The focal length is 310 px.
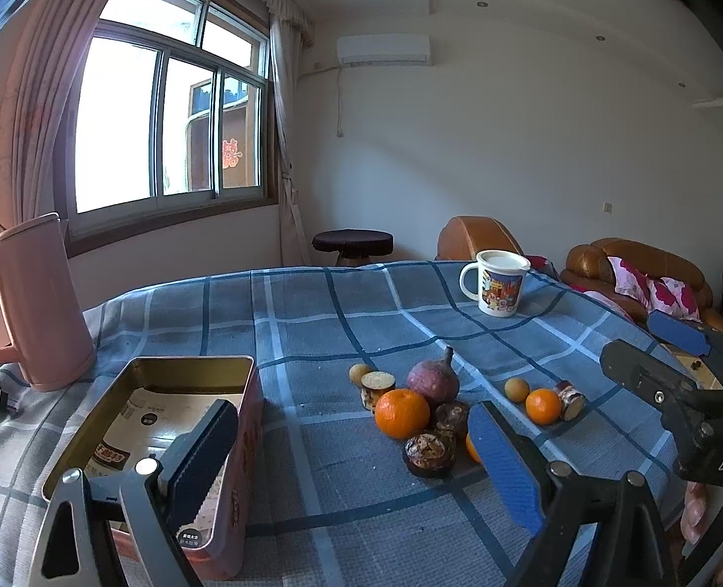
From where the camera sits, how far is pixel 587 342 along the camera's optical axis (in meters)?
0.368

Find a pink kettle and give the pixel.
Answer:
[31,298]

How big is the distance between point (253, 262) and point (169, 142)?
3.665ft

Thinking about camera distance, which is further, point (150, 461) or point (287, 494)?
point (287, 494)

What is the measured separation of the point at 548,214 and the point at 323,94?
226.6cm

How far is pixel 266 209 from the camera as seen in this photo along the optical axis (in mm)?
2280

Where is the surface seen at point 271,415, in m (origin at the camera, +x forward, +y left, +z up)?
(0.261, 0.085, -0.114)

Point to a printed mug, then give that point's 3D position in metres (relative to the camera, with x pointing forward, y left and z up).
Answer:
(497, 284), at (0.476, -0.227, 0.019)

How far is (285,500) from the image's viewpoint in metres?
0.176

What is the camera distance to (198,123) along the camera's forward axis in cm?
148.0

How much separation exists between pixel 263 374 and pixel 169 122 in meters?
1.685

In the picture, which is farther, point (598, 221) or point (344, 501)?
point (598, 221)

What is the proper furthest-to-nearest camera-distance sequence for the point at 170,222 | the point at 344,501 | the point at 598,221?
the point at 598,221 > the point at 170,222 > the point at 344,501

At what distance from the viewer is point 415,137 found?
234.4 centimetres

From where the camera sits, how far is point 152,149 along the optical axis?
1.150 m

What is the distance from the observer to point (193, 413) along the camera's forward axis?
25.2 cm

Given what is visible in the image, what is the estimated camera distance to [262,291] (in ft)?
1.561

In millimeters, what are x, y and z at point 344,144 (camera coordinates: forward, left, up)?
(2485, 144, 1327)

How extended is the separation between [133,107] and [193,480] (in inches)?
66.35

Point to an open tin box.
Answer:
(190, 422)
